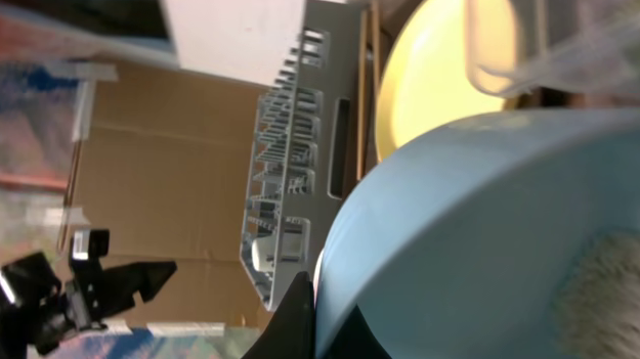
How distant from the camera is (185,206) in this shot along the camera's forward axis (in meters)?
1.04

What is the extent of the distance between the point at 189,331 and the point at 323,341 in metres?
1.14

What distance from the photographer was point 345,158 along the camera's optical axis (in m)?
0.48

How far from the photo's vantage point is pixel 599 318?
0.11 meters

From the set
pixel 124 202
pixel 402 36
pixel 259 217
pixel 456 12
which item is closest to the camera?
pixel 456 12

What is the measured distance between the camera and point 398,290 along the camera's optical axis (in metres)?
0.10

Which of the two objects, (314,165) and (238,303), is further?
(238,303)

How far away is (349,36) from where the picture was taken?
1.628ft

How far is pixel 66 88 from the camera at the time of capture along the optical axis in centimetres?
96.9

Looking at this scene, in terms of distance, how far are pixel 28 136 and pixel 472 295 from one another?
122.5 cm

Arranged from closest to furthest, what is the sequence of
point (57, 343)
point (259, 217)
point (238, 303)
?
point (57, 343)
point (259, 217)
point (238, 303)

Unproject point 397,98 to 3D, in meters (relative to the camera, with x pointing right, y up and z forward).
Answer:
(0.085, 0.088, 0.363)

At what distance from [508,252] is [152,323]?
3.731 feet

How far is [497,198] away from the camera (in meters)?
0.10

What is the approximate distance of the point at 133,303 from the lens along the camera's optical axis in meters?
0.49

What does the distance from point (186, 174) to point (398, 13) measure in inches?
33.71

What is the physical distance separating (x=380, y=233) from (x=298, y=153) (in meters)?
0.42

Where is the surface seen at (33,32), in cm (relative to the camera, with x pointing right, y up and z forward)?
(-84.7, 43.6, 95.6)

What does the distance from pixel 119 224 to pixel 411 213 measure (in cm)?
112.0

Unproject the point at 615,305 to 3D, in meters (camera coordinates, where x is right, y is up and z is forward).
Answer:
(0.094, -0.040, 0.107)

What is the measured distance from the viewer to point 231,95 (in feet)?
3.64

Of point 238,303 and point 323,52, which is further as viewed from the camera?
point 238,303

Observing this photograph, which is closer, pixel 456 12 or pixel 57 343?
pixel 456 12
